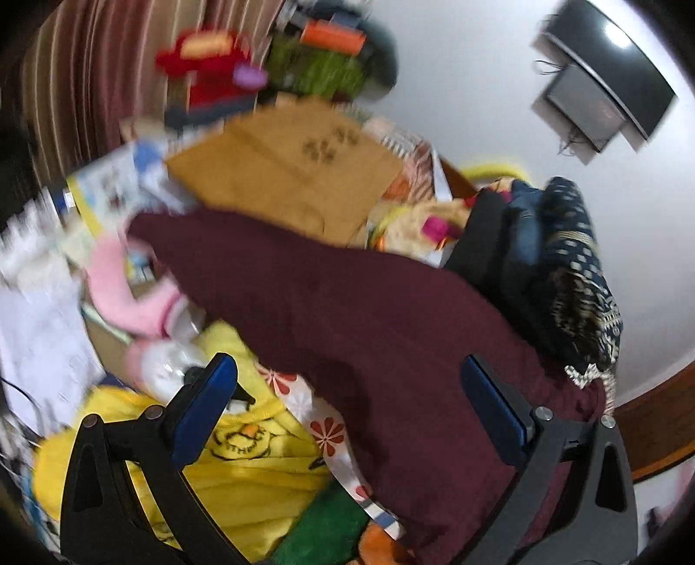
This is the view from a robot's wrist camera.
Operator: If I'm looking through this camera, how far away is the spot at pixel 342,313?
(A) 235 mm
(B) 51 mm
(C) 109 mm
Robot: A
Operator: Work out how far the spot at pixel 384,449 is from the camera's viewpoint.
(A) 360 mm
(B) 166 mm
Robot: B
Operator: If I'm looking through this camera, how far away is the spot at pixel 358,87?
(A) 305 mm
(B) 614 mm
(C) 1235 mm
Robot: C
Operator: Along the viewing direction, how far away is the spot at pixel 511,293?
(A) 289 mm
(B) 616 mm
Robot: A
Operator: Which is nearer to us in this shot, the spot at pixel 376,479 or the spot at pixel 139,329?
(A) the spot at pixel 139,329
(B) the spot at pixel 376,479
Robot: B
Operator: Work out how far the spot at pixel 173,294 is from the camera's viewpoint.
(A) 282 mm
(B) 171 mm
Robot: A
